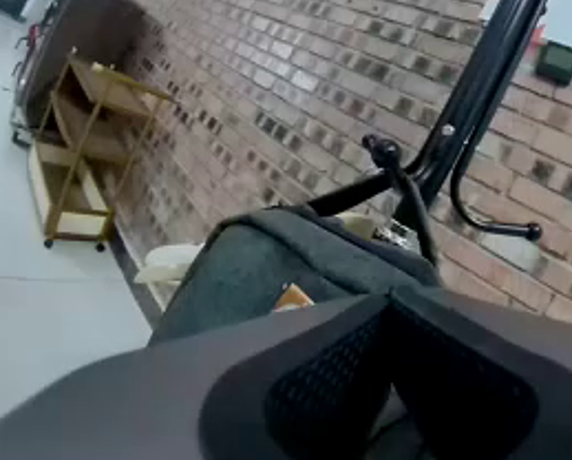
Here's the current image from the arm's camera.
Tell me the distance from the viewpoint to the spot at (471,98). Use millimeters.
280 mm
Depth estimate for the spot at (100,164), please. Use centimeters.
176.2 cm
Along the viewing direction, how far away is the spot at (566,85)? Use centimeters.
48.6 cm
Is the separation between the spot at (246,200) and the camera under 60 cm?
no
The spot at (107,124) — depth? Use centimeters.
162.1 cm
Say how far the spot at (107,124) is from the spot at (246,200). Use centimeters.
104.1 cm
